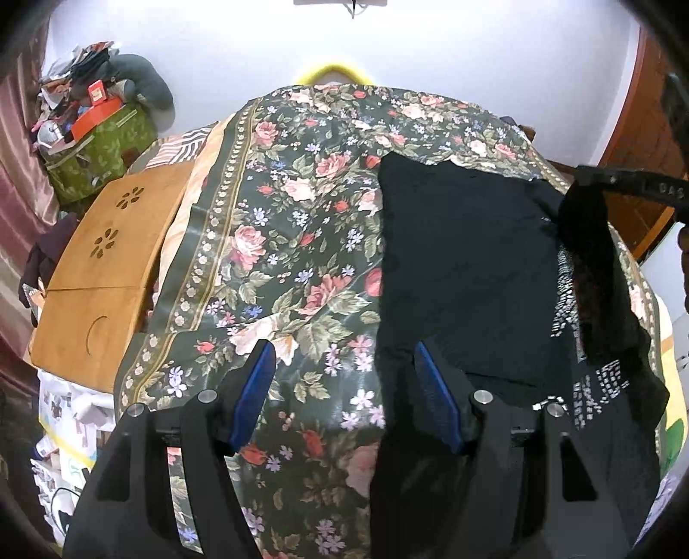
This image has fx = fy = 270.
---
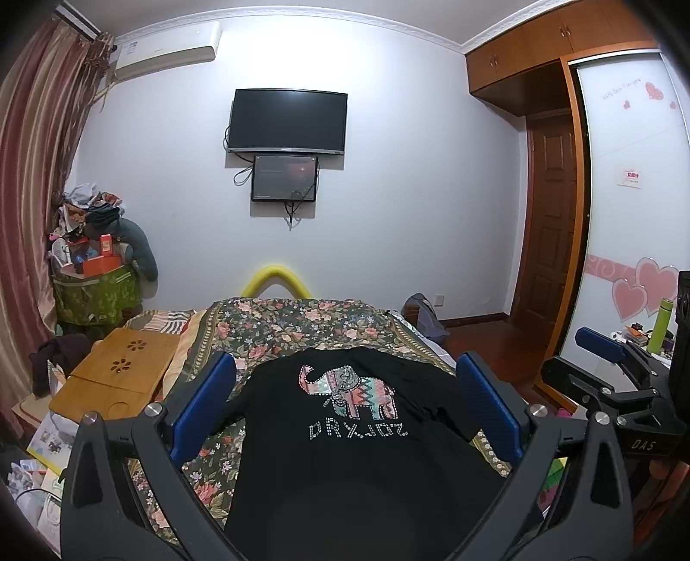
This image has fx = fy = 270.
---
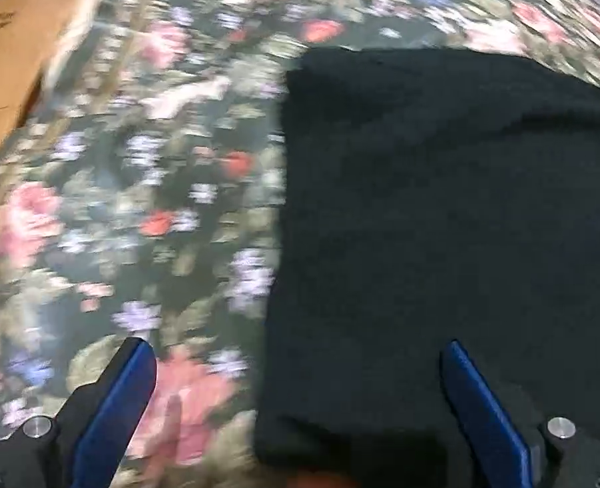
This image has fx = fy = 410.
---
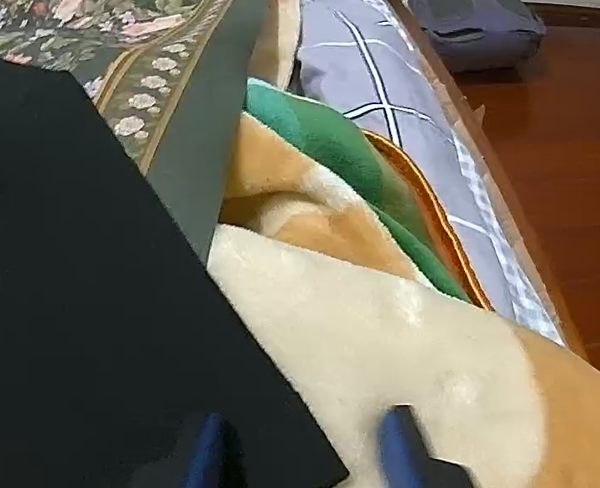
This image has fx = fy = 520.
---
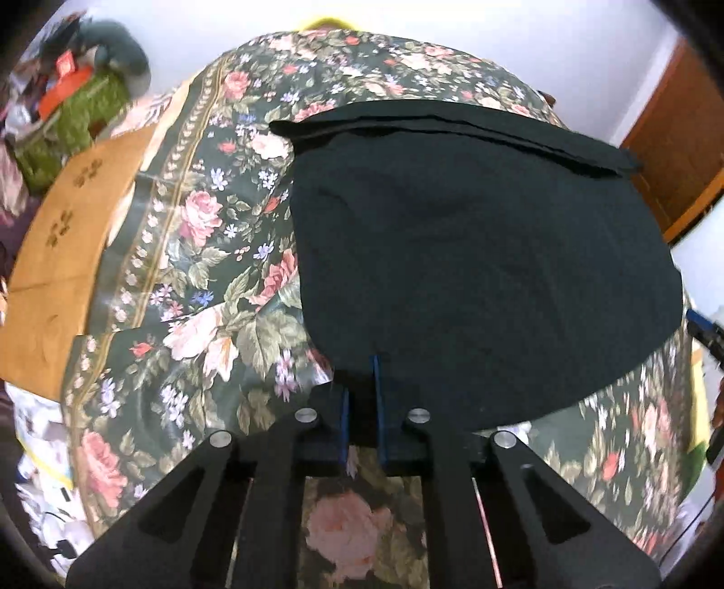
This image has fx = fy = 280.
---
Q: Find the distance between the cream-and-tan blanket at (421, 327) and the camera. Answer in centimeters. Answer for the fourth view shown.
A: 12.6
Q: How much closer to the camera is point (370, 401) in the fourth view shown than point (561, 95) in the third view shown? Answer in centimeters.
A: 6.6
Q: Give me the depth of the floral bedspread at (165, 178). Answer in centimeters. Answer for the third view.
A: 24.5
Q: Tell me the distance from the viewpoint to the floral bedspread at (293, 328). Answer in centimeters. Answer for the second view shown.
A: 92.1
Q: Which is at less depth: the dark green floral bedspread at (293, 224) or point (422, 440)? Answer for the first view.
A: point (422, 440)
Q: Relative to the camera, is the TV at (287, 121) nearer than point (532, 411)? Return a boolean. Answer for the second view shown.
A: False
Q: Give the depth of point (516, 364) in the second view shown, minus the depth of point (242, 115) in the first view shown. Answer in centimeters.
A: 110.7
